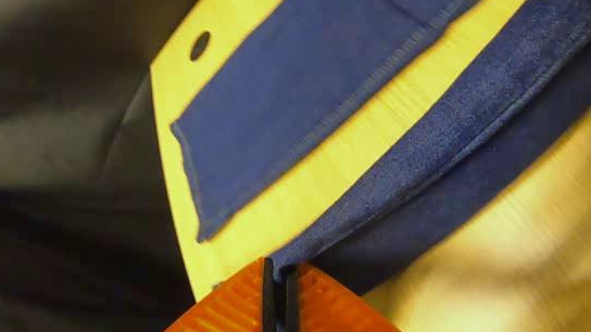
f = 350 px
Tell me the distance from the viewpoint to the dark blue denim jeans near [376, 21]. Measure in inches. Estimated at 11.2 inches.
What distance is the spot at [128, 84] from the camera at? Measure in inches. It's 25.4 inches away.
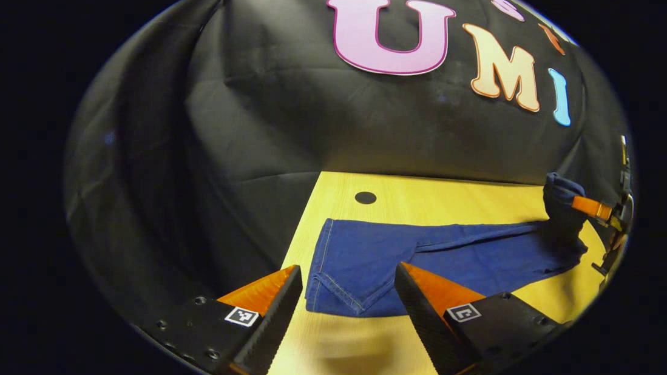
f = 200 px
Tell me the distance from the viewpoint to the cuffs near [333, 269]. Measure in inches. Estimated at 11.3 inches.
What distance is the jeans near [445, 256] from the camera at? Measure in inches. It's 11.1 inches away.
